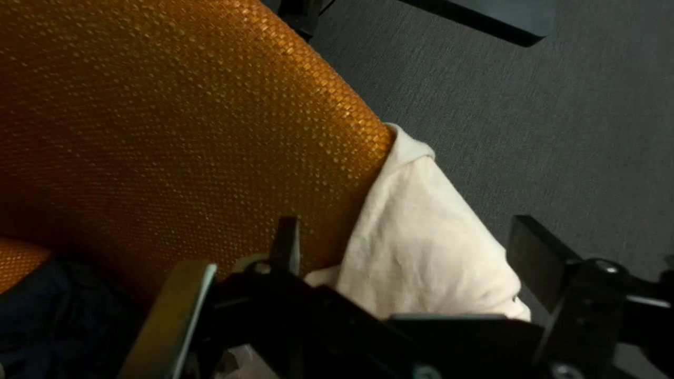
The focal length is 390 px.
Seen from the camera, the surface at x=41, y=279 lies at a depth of 408 millimeters.
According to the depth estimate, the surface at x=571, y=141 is 1443 millimeters from the camera.
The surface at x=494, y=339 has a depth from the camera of 87 millimeters.
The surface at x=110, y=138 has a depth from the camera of 254 millimeters.
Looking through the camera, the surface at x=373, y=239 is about 228 millimeters away.
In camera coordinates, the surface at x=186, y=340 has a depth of 83 millimeters.
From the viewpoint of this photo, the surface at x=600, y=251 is 1407 millimeters away.
